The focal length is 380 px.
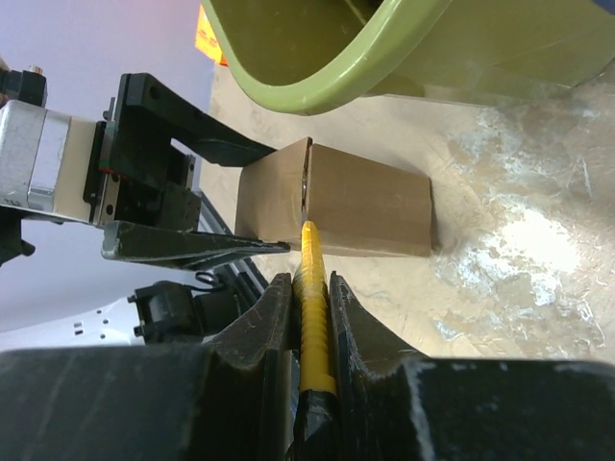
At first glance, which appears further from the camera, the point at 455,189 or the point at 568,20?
the point at 455,189

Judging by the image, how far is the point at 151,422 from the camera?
3.0 centimetres

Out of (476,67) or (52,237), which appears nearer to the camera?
(476,67)

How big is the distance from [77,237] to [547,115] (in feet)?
2.415

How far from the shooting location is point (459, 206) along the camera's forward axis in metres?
0.267

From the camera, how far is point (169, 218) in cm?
26.8

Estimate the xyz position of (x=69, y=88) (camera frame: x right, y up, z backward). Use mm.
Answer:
(-366, 220, -556)

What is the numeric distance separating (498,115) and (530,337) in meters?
0.141

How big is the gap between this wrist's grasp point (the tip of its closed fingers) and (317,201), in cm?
8.5

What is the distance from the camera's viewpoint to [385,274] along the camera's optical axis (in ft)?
1.093

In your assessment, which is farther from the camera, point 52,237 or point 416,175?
point 52,237

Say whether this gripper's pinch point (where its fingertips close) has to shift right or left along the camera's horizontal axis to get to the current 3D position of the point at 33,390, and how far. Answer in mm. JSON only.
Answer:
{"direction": "left", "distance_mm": 22}

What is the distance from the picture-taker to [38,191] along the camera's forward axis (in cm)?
16.1

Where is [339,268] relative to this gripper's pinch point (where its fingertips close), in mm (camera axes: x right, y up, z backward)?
(26, -15, -236)

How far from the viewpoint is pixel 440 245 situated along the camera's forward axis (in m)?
0.283

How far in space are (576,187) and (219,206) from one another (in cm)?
53.4

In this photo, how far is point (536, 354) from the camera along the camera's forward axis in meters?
0.231

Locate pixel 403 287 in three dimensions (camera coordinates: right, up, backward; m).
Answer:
(0.074, -0.043, -0.317)

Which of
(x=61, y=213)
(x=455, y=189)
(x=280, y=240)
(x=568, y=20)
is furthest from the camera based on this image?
(x=455, y=189)

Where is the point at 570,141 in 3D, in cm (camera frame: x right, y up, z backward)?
(14.2, 5.3, -20.7)

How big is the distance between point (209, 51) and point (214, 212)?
0.868 feet

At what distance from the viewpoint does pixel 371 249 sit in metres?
0.252

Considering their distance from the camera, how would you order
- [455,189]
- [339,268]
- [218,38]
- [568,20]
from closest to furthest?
[568,20]
[218,38]
[455,189]
[339,268]

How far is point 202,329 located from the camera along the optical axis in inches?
20.23

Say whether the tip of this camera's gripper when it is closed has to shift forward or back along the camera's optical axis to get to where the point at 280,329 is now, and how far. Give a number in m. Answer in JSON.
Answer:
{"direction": "back", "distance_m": 0.058}

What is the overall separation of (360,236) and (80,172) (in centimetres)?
16.7

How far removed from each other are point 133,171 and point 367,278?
217 millimetres
